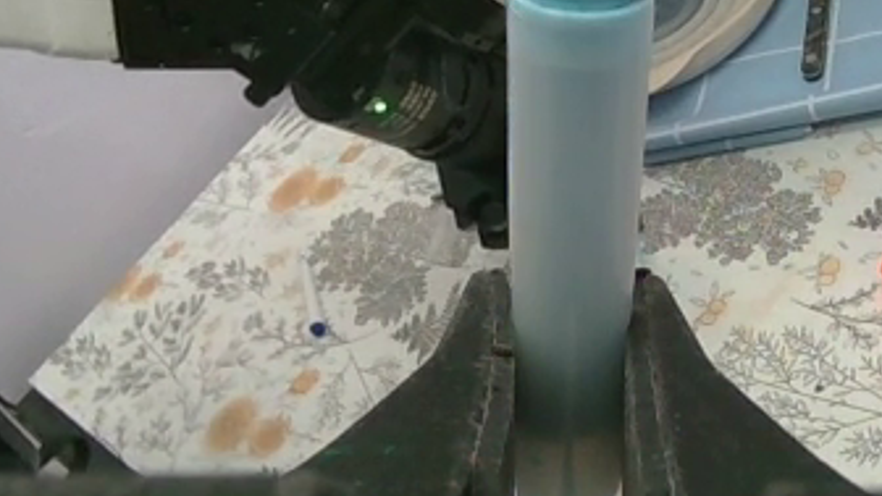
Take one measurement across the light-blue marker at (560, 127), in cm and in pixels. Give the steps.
True size: about 1.4 cm
Endpoints: (510, 127), (644, 127)
Size in the image = 644 - 510 = 134 px
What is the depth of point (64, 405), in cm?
75.2
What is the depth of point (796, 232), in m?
0.54
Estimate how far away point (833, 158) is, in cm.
56.3
